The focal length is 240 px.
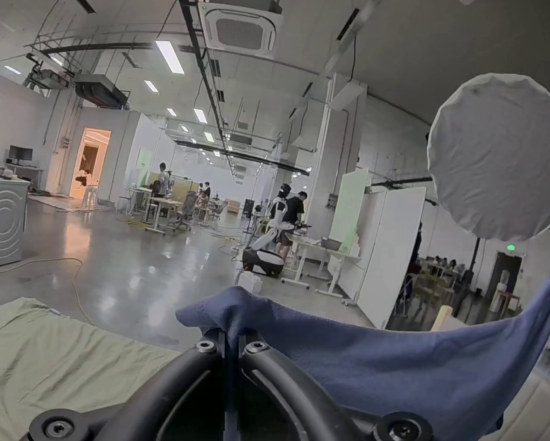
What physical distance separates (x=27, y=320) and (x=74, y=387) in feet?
1.311

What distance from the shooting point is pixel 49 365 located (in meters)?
0.426

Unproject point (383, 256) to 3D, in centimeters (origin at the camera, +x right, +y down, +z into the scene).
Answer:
(136.7, 43.2, 285.1)

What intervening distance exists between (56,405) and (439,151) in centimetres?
147.5

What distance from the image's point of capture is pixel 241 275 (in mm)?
3079

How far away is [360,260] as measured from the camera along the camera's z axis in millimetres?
3400

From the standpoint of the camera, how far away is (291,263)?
4.224 m

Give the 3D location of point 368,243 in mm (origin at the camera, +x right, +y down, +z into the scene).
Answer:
(1345, 313, 3341)

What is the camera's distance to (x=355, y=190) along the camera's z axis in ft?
12.621

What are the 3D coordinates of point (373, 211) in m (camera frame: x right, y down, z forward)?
(1.464, -0.133, 3.427)

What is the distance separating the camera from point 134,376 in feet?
1.943

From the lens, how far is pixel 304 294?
3451mm

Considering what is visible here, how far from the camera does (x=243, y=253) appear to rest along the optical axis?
352.9 cm

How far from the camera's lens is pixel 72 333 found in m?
0.627

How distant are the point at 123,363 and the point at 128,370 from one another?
0.044 meters
